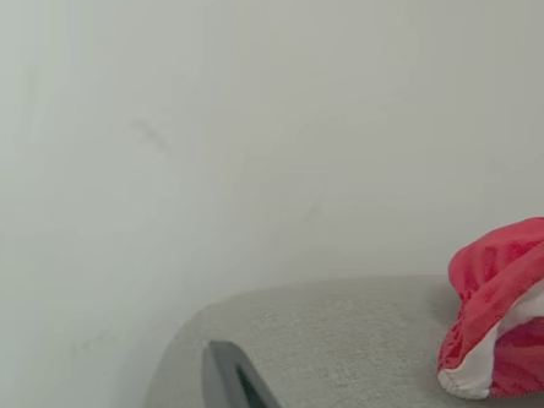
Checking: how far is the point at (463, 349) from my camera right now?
12.8 inches, roughly.
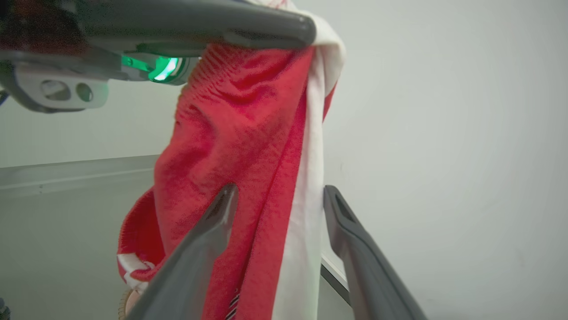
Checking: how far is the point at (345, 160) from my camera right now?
26.0 inches, roughly.
